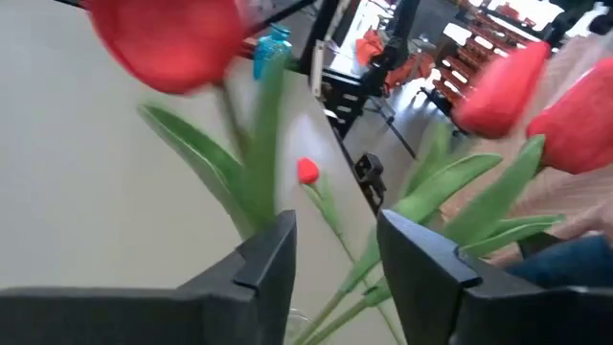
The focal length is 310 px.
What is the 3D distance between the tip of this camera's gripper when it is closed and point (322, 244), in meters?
0.32

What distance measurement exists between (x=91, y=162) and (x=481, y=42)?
4268 millimetres

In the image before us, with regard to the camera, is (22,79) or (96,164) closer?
(96,164)

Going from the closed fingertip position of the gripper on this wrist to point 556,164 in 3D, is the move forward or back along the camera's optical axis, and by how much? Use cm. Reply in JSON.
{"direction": "forward", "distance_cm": 2.4}

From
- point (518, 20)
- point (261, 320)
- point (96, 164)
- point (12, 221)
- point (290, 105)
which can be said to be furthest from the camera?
point (518, 20)

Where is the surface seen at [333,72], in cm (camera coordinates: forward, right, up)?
(93.8, 7.5, 31.2)

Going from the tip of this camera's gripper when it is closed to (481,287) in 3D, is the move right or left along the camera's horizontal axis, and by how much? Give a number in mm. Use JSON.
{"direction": "right", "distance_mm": 22}

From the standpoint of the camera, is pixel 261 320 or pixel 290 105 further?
pixel 290 105

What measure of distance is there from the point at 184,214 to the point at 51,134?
0.20 m

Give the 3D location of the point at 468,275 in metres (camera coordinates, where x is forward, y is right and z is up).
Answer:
(0.062, 0.032, -0.020)

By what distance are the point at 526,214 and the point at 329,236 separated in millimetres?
1805

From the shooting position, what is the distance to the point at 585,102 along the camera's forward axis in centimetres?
12.1

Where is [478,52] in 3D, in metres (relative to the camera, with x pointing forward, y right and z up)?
(3.678, 2.024, 1.474)

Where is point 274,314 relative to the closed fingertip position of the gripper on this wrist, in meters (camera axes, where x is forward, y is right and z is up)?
(-0.037, -0.018, -0.014)

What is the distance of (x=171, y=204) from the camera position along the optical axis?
37.5 cm

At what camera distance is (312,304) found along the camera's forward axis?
1.154 feet

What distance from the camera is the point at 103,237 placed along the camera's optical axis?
314 millimetres

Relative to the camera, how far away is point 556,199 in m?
1.63

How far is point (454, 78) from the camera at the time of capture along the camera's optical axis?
3.93 meters

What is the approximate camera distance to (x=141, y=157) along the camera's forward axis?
16.19 inches

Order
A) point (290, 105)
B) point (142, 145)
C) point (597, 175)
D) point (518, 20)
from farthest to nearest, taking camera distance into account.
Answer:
point (518, 20) → point (597, 175) → point (290, 105) → point (142, 145)

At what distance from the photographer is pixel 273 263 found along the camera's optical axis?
70 millimetres

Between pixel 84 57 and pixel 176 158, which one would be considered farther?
pixel 84 57

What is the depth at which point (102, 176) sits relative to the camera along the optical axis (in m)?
0.36

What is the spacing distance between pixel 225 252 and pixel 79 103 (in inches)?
12.35

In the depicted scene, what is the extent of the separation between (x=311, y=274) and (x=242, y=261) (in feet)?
1.08

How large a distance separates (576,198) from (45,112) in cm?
206.3
